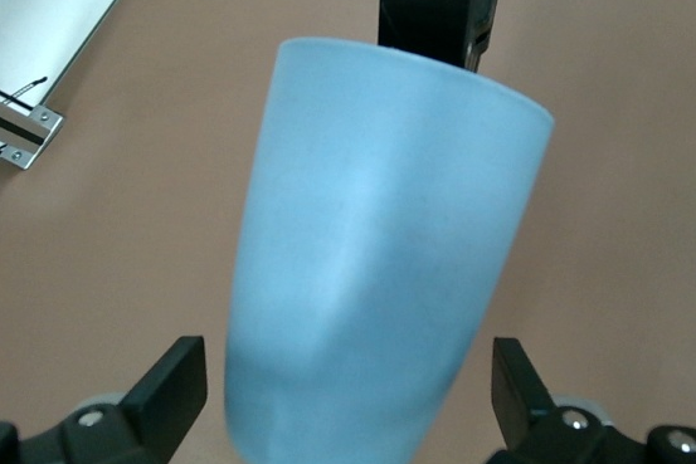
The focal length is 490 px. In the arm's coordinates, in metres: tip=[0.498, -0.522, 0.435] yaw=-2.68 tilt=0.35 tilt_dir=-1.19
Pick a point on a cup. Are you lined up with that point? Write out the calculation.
Cup: at (398, 159)
Spot straight below the gripper: (348, 366)
Gap right in the image ≈ 0.014 m
Gap up in the image ≈ 0.050 m
Image right, in the arm's axes = (cos(yaw), sin(yaw)) = (cos(-2.68), sin(-2.68)) = (-0.895, -0.445)
Image up, in the arm's axes = (-sin(yaw), cos(yaw)) = (0.445, -0.895)
Move = gap right × image right + gap up × image up = 0.014 × (-0.895, -0.445) + 0.050 × (0.445, -0.895) = (0.010, -0.051) m
New position = tip + move = (0.498, -0.522) + (0.010, -0.051) = (0.508, -0.573) m
Length of the move = √(0.010² + (-0.051)²) = 0.052 m
Lined up (within 0.02 m)? 0.052 ≥ 0.02, so no
